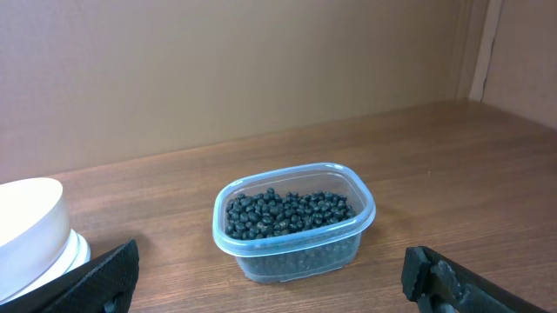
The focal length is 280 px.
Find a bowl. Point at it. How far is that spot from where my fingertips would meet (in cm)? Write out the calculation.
Where the fingertips would meet: pixel (274, 259), depth ≈ 9.5 cm
Bowl: pixel (300, 255), depth ≈ 26.0 cm
Forward = object depth − fingertip depth = 26.0 − 9.5 = 16.5 cm
Right of the fingertips ≈ 2.3 cm
Down from the fingertips ≈ 5.7 cm
Total distance = √(forward² + right² + down²) = √(16.5² + 2.3² + 5.7²) = 17.6 cm
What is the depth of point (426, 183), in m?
0.398
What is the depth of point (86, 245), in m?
0.351
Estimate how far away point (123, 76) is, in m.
0.540
